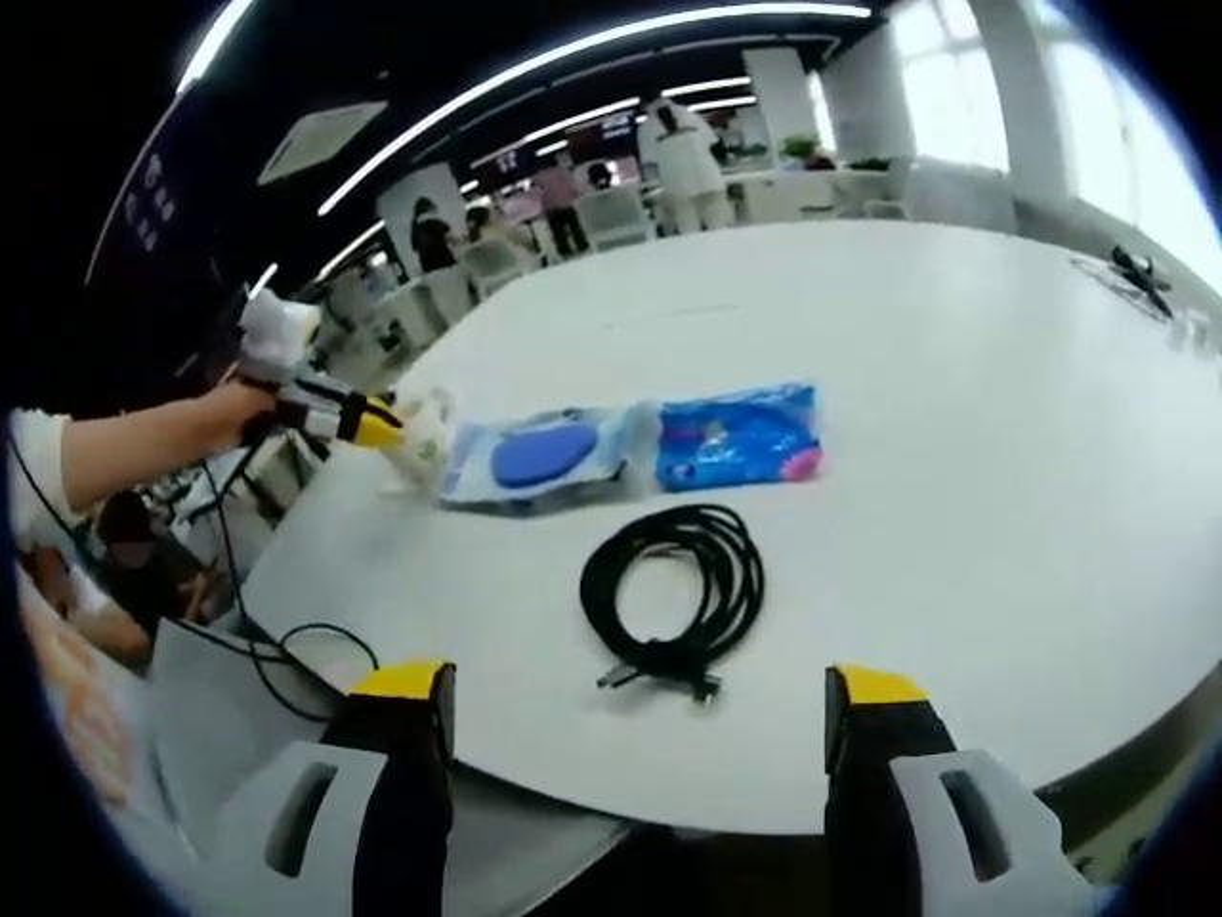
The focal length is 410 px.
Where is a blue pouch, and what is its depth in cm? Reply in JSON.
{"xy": [745, 438], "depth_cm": 30.3}
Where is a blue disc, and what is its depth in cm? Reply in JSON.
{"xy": [537, 457], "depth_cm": 35.8}
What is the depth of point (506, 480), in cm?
34.9
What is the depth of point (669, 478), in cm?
30.0
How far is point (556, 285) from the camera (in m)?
0.91
